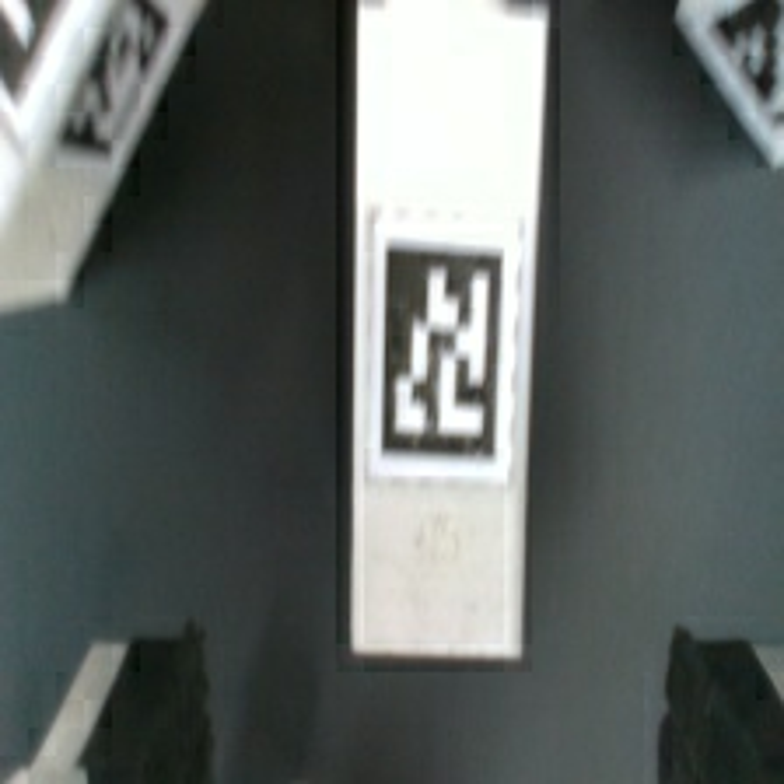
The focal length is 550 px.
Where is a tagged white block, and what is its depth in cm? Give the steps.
Position in the image: (449, 113)
Endpoints: (354, 327), (529, 330)
Apparent span = sqrt((529 - 354)**2 + (330 - 327)**2) = 175 px
Real span ~ 3.0 cm
Distance = focal length * real span / apparent span = 550 * 3.0 / 175 = 9.4 cm
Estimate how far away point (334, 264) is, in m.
0.121
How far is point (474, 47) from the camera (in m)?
0.089
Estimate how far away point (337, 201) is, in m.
0.120
